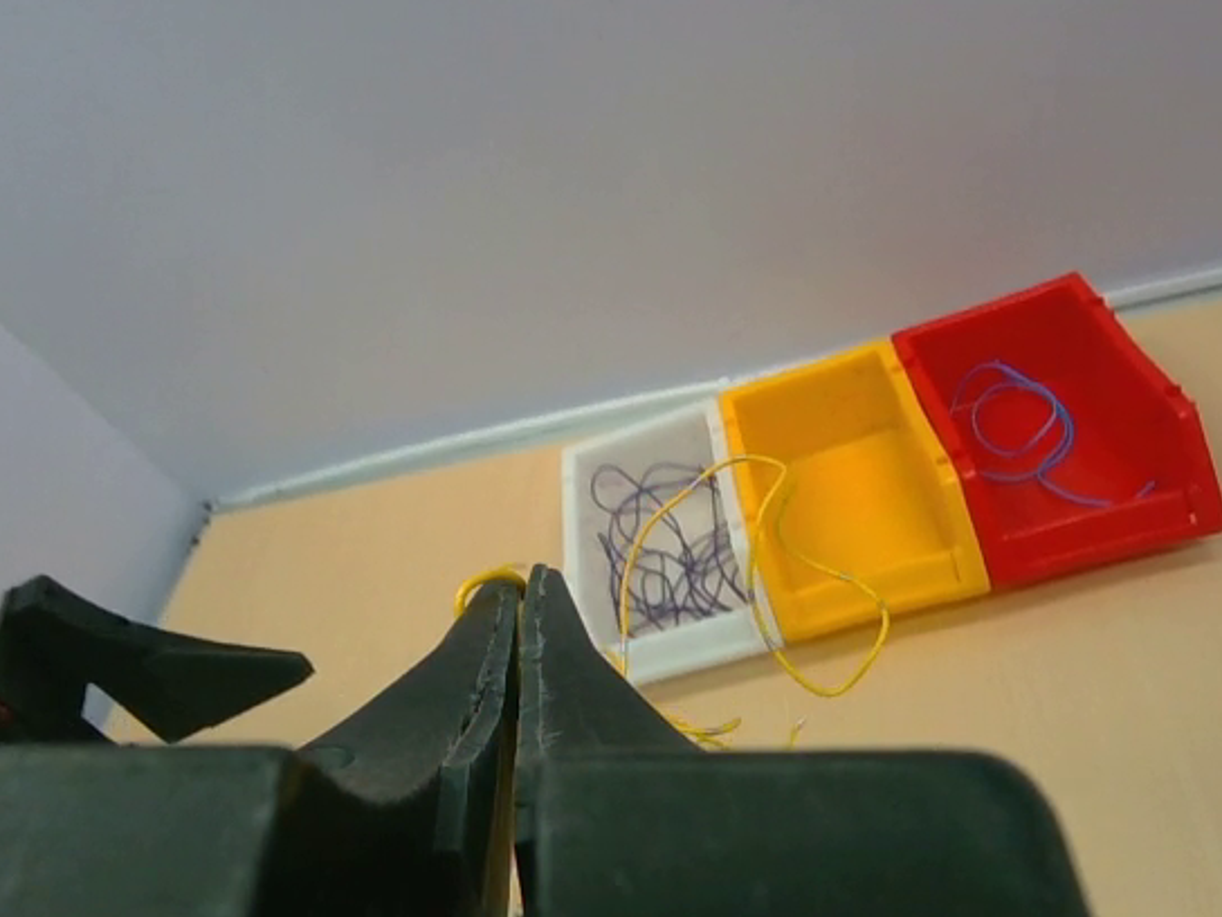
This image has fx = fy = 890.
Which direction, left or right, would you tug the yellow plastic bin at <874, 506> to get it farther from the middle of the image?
right
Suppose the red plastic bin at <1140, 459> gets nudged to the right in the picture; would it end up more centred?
no
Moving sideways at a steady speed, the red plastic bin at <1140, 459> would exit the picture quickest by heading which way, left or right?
right
